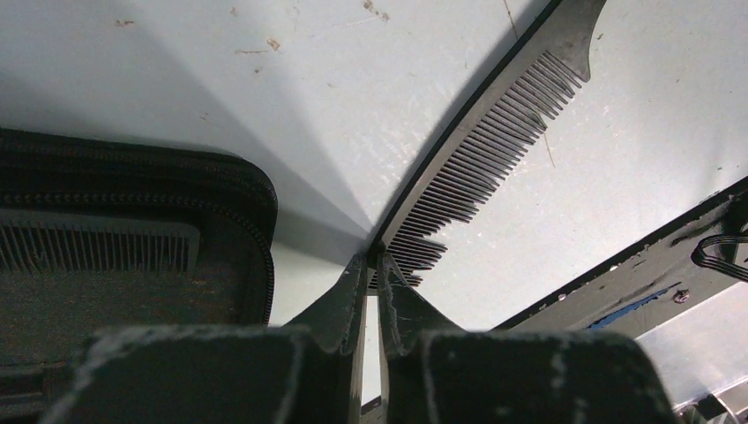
Prompt: For the next grasp on the black comb at column 526, row 92, shift left or shift right?
Response: Right for the black comb at column 526, row 92.

Prompt: How far off is the black comb at column 526, row 92 from whoever took this picture (mm)?
Response: Somewhere near 121 mm.

